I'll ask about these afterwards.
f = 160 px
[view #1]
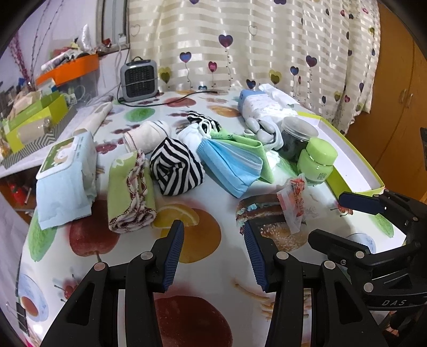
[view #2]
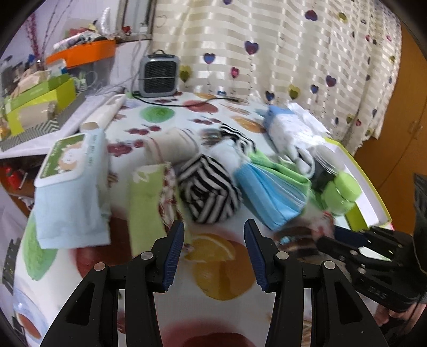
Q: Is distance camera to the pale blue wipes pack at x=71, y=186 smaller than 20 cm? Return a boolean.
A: true
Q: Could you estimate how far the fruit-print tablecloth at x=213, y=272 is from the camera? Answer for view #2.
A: Roughly 14.1 cm from the viewpoint.
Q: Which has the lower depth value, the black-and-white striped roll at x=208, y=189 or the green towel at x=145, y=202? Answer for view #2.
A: The green towel is nearer the lens.
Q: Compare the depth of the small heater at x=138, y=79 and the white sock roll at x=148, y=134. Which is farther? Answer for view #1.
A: The small heater, I'd say.
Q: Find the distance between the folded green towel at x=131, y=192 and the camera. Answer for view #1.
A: Roughly 15.0 cm from the viewpoint.
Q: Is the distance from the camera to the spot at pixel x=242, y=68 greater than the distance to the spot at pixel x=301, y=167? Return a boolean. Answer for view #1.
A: true
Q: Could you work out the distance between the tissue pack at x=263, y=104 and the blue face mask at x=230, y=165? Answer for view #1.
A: Somewhere around 17.6 cm.
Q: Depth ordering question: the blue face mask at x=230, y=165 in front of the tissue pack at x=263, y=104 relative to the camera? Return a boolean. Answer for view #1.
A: true
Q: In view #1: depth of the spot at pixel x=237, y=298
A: Roughly 12.2 cm.
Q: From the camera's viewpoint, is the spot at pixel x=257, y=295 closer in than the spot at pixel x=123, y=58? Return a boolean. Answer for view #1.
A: true
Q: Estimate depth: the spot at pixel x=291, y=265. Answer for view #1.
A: Around 6.8 cm.
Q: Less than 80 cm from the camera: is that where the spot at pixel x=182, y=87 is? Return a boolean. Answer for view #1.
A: true
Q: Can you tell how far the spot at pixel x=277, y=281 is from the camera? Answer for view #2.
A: I'd estimate 6.4 cm.
